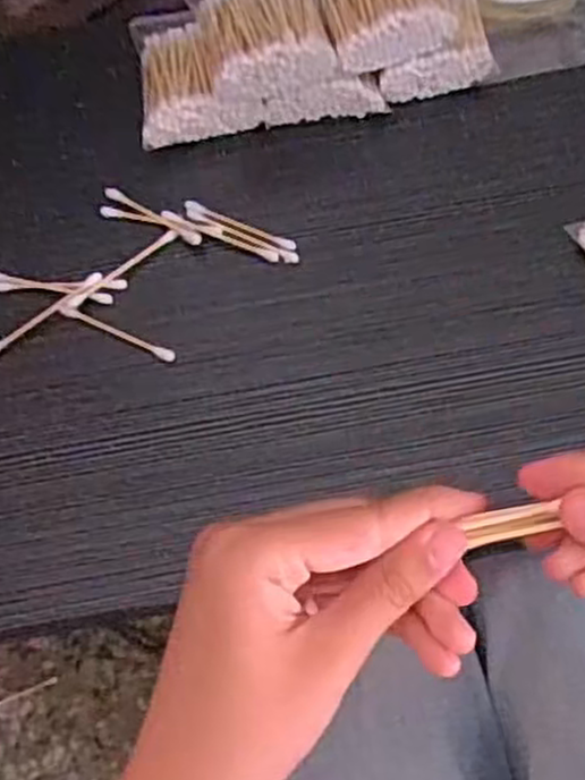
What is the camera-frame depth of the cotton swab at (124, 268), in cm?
44.3
